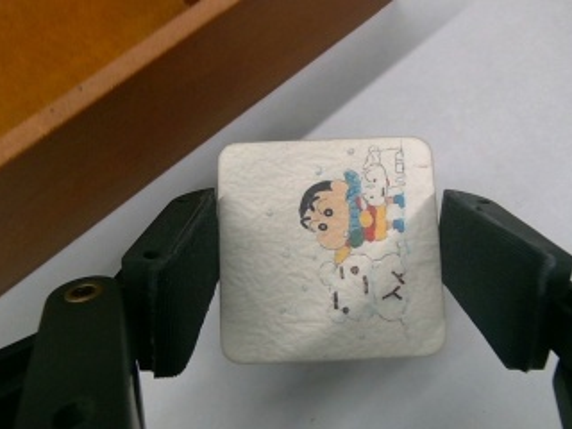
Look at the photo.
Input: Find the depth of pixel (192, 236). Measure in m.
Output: Around 0.08 metres.
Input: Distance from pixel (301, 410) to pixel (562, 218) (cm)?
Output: Around 11 centimetres.
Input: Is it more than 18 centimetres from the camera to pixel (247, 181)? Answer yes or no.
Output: No.
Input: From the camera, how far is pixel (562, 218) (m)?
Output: Around 0.13 metres.
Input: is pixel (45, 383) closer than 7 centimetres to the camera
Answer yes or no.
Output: Yes.
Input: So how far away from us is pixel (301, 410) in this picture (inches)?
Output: Around 5 inches.
